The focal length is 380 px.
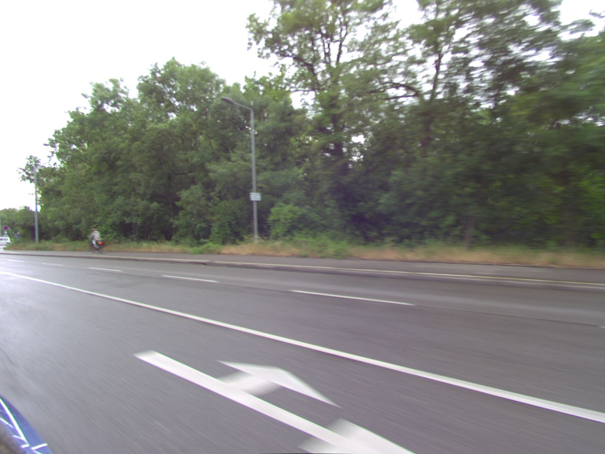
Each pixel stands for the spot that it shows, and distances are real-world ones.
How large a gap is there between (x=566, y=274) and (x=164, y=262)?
1708 cm

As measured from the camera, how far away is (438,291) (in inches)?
335

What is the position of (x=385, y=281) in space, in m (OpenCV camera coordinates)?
(2.34, 1.49, 10.53)

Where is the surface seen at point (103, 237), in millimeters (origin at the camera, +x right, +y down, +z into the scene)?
(-14571, 777, 27810)

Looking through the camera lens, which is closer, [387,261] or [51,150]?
[387,261]

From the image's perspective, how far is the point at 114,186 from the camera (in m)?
33.0

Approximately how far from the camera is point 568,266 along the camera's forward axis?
10639 millimetres

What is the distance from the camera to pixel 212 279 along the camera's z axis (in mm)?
12049

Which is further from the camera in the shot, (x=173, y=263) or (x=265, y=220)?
(x=265, y=220)

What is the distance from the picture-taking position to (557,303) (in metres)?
6.96

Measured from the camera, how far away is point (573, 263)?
1061 cm

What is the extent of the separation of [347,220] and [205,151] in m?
12.4

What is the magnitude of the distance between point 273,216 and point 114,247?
13.4 m

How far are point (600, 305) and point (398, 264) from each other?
23.0ft

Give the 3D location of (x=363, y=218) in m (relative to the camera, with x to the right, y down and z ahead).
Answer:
(3.17, -0.43, 19.28)

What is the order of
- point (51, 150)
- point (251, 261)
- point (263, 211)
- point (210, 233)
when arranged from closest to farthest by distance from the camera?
1. point (251, 261)
2. point (263, 211)
3. point (210, 233)
4. point (51, 150)

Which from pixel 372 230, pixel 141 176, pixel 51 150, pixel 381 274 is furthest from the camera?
pixel 51 150

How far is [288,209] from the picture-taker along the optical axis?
20273 millimetres

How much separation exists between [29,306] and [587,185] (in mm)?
17225

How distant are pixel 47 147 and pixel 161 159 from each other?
1014 inches

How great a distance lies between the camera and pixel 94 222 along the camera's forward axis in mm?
35932

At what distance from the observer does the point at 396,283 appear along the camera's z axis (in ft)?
32.4

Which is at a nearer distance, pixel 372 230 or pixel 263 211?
pixel 372 230
